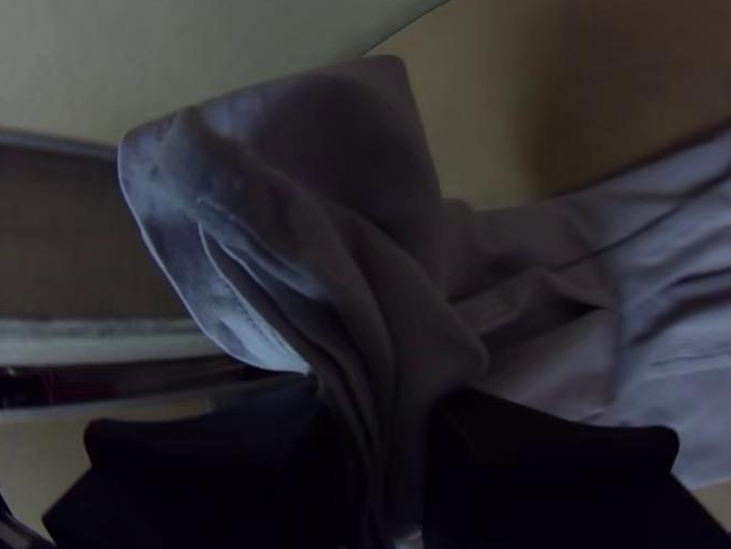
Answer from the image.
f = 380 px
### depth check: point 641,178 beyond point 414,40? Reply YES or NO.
NO.

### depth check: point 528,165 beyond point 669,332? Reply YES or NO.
YES.

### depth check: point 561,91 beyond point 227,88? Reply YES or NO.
NO.

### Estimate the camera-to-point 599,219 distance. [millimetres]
Roughly 183 millimeters.

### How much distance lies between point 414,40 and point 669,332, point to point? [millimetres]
Roughly 337 millimeters.

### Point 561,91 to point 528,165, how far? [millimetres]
Roughly 66 millimeters.

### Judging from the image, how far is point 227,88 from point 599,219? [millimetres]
Roughly 376 millimeters.

